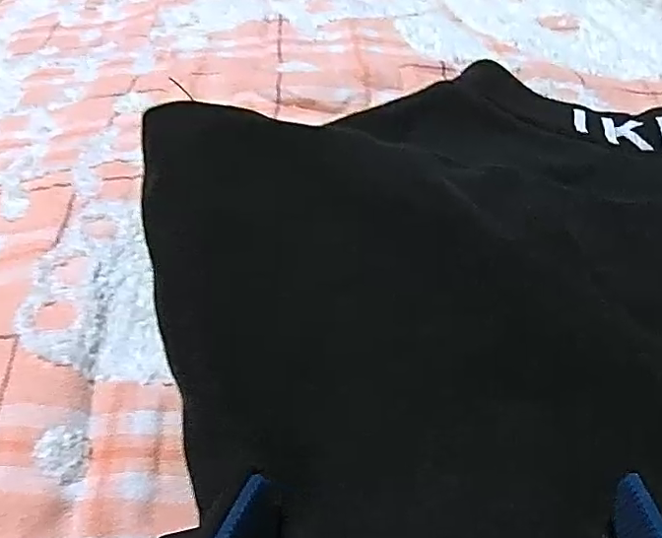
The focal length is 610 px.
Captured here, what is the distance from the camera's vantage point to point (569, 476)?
12.7cm

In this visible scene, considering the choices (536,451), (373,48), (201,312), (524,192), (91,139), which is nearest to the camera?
(536,451)

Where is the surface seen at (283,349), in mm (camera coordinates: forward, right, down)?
(150, -12, 20)

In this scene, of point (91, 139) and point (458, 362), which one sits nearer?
point (458, 362)

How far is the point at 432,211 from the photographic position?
16.5cm

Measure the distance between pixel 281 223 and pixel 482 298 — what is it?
0.187ft

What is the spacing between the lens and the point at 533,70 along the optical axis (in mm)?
292

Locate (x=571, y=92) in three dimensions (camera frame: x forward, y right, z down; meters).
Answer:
(0.280, 0.118, -0.092)

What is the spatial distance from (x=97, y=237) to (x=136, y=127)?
0.225 feet

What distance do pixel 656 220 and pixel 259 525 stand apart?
0.175 meters

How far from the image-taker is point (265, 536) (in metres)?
0.105

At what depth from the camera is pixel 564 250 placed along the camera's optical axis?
178 mm

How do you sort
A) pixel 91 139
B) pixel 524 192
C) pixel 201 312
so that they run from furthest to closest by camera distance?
pixel 91 139 → pixel 524 192 → pixel 201 312

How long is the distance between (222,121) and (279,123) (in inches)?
0.67

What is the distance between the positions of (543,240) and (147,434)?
12.9 centimetres

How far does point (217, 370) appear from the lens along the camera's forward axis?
5.91 inches

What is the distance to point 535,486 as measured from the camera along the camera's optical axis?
125 millimetres

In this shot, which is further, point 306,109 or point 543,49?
point 543,49

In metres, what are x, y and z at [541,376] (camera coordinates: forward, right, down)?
(0.143, 0.052, 0.027)

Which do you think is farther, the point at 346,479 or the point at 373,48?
the point at 373,48

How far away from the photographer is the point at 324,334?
0.151m

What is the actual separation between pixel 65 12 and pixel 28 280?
0.878ft

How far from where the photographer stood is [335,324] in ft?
0.498
